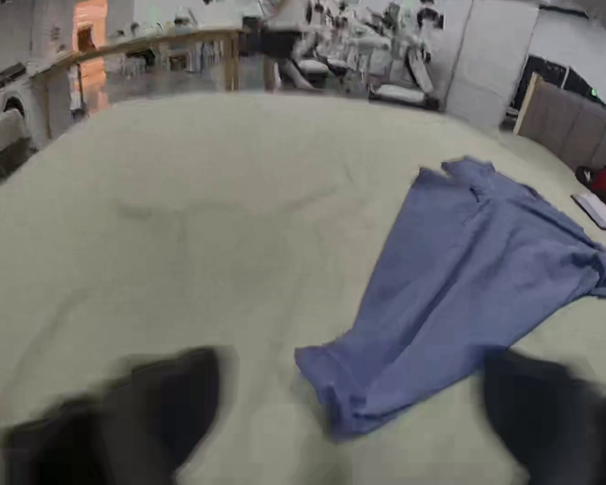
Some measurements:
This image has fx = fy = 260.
Find the depth of the spot at pixel x=415, y=87. Use cm. -> about 220.8 cm
Depth comparison between the spot at pixel x=296, y=299 and the spot at pixel x=499, y=31: which is farther? -> the spot at pixel x=499, y=31
Compute the norm of the vector from the spot at pixel x=407, y=414 to the spot at pixel x=415, y=87. Use cm. -> about 289.0 cm
